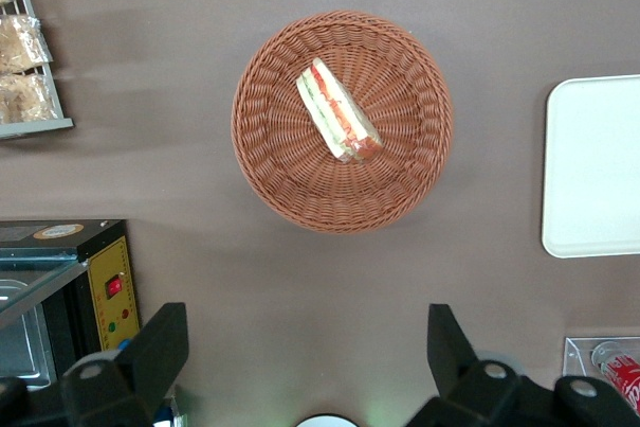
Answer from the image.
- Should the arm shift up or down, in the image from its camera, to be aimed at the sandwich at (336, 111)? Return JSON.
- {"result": "up"}
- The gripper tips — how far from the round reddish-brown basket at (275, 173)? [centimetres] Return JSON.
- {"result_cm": 44.2}
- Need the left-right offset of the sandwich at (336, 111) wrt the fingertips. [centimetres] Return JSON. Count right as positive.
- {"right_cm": 0.9}
